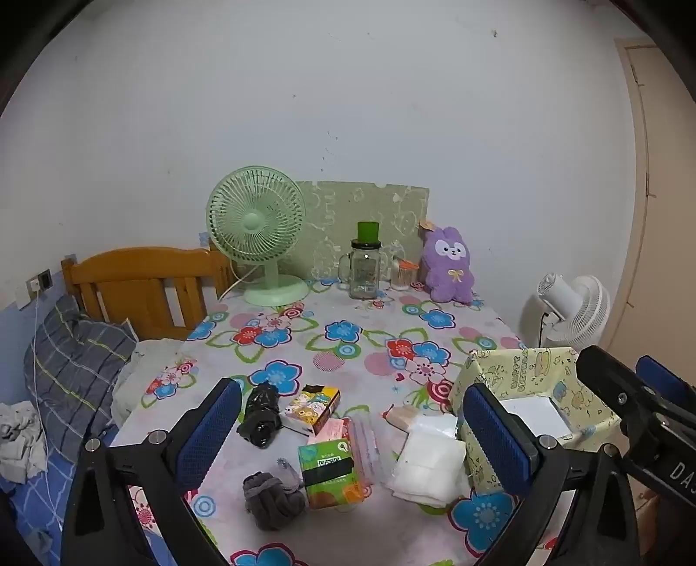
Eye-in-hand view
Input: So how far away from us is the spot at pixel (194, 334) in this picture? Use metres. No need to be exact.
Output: 0.49 m
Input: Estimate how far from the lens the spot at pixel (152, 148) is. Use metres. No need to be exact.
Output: 0.57 m
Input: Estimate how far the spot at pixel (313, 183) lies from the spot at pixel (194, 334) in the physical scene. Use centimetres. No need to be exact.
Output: 49 cm
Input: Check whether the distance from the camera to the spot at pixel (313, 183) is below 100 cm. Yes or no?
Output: yes
